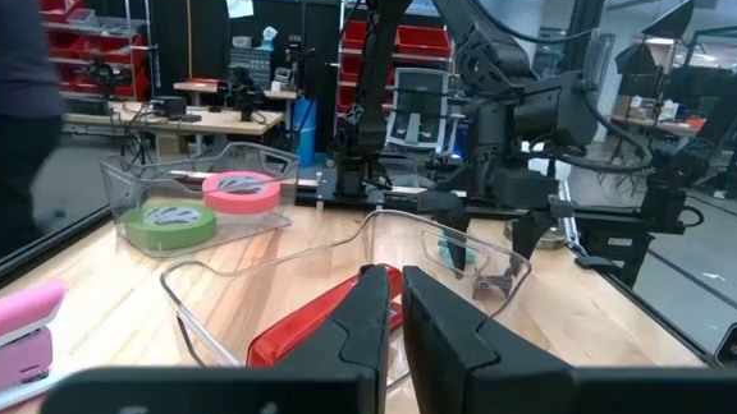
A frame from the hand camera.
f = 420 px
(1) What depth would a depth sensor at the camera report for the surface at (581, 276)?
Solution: ~0.577 metres
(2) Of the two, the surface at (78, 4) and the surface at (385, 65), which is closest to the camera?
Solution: The surface at (385, 65)
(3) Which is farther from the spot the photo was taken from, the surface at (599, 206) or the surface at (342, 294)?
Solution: The surface at (599, 206)
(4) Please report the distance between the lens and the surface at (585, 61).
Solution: ~0.694 metres
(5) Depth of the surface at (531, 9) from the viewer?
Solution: ~4.090 metres
